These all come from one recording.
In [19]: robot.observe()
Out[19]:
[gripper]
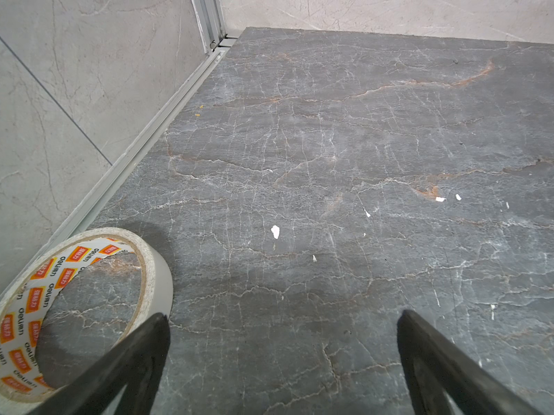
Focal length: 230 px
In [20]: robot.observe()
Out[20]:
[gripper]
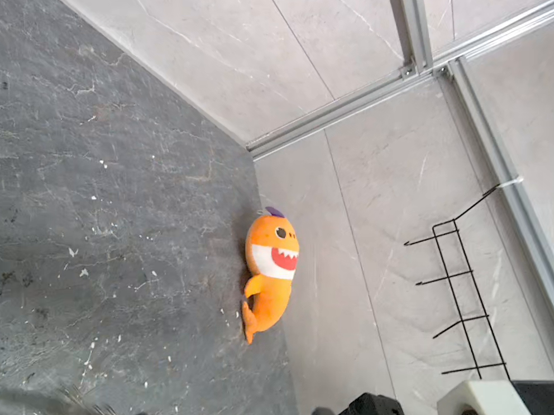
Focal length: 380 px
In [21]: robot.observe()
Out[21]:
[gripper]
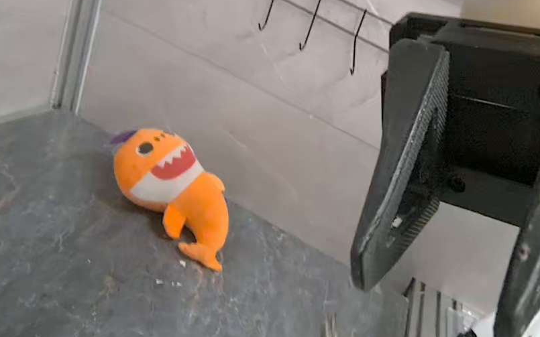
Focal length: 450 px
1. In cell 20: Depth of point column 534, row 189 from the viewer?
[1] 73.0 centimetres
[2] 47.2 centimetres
1
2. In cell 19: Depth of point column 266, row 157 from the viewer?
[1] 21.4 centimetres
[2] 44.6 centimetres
1
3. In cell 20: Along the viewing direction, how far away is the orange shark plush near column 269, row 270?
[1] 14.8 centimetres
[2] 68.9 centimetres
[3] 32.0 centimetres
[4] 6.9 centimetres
2
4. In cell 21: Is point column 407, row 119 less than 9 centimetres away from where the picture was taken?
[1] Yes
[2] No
2
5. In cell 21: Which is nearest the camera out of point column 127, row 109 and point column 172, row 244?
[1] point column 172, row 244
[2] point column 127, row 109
1
